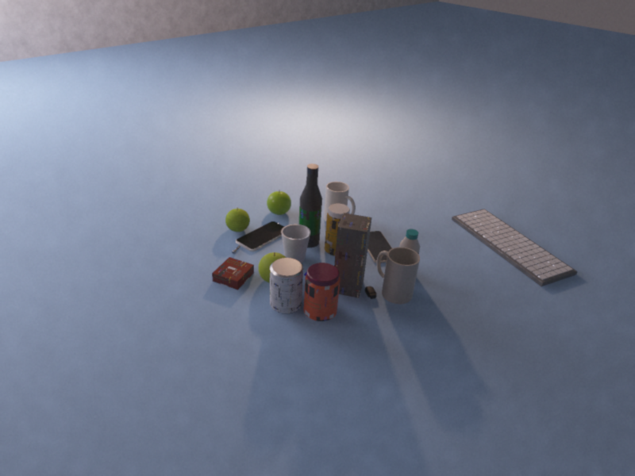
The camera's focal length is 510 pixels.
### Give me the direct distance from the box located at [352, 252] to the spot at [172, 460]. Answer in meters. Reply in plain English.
The actual distance between the box located at [352, 252] and the spot at [172, 460] is close to 0.56 m.

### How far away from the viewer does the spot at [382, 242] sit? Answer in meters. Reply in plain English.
From the look of it, the spot at [382, 242] is 1.42 m from the camera.

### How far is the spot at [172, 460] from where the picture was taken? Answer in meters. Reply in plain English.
From the lens, the spot at [172, 460] is about 0.84 m away.

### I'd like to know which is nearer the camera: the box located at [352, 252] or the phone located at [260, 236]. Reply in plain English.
Looking at the box located at [352, 252] and the phone located at [260, 236], what sits nearer the lens is the box.

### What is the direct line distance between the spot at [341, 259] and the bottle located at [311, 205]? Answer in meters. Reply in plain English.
The direct distance between the spot at [341, 259] and the bottle located at [311, 205] works out to 0.21 m.

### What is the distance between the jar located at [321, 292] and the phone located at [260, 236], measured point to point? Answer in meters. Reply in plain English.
Taking depth into account, the jar located at [321, 292] and the phone located at [260, 236] are 0.38 m apart.

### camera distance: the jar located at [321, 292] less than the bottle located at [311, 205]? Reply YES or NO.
YES.

